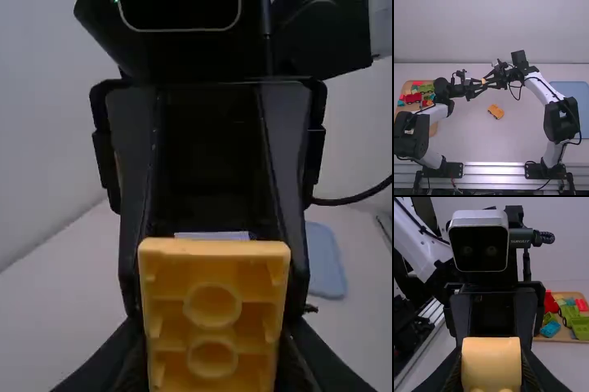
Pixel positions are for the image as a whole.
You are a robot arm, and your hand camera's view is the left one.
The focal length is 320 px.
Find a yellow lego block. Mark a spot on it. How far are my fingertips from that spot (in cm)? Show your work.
Where the fingertips would meet: at (213, 315), depth ≈ 9.5 cm
Yellow lego block: at (215, 315), depth ≈ 7.1 cm
Ahead = object depth − fingertip depth = 7.1 − 9.5 = -2.4 cm
Right of the fingertips ≈ 0.0 cm
Down from the fingertips ≈ -0.9 cm
Total distance = √(ahead² + right² + down²) = √((-2.4)² + 0.0² + (-0.9)²) = 2.6 cm
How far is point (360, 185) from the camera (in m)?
0.88
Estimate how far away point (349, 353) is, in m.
0.44
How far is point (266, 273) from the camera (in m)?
0.07
